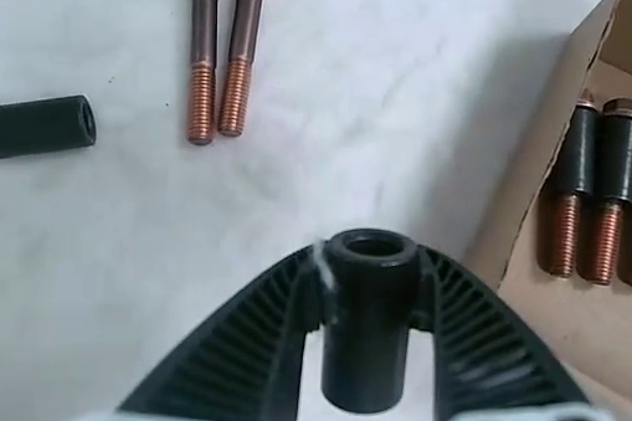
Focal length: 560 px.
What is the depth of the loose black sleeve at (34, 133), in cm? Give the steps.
Actual size ~ 1.8 cm
Edge pixels: (30, 102), (37, 154)
Apparent size = sqrt((37 - 30)**2 + (154 - 102)**2) = 52 px
Distance = focal length * actual size / apparent size = 560 * 1.8 / 52 = 19.4 cm
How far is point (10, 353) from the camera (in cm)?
18.2
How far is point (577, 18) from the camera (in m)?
0.27
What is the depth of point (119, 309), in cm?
19.3
